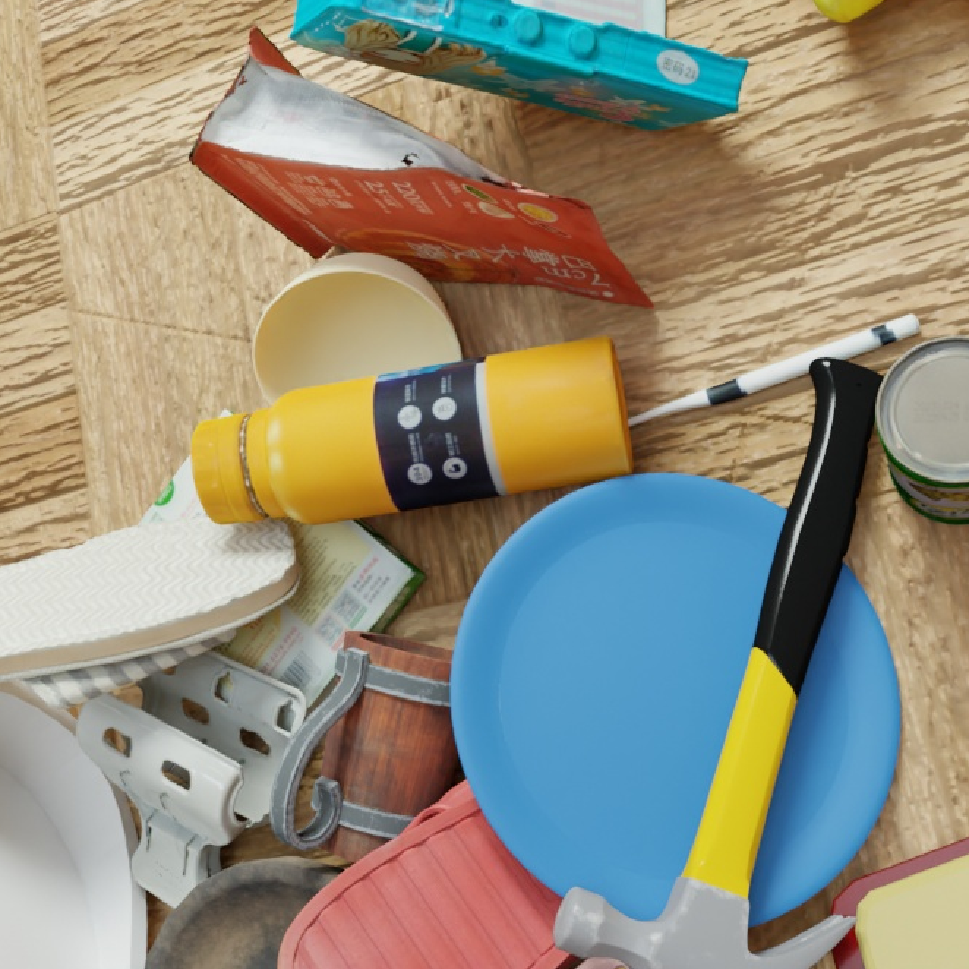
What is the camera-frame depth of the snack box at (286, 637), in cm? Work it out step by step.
Opposite edges: (175, 471), (386, 627)
Real size across the line of sight ≈ 15.8 cm
Apparent size = √((386 - 175)² + (627 - 471)²) = 262 px
Focal length ≈ 1340 px
Depth = focal length · real size / apparent size = 1340 · 15.8 / 262 = 80.8 cm
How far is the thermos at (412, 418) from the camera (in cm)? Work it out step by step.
Opposite edges: (192, 477), (626, 404)
Real size across the line of sight ≈ 23.9 cm
Apparent size = √((626 - 192)² + (477 - 404)²) = 440 px
Depth = focal length · real size / apparent size = 1340 · 23.9 / 440 = 72.8 cm
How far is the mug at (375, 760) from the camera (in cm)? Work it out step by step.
Opposite edges: (352, 632), (352, 861)
Real size across the line of sight ≈ 12.2 cm
Apparent size = 861 - 632 = 229 px
Depth = focal length · real size / apparent size = 1340 · 12.2 / 229 = 71.4 cm
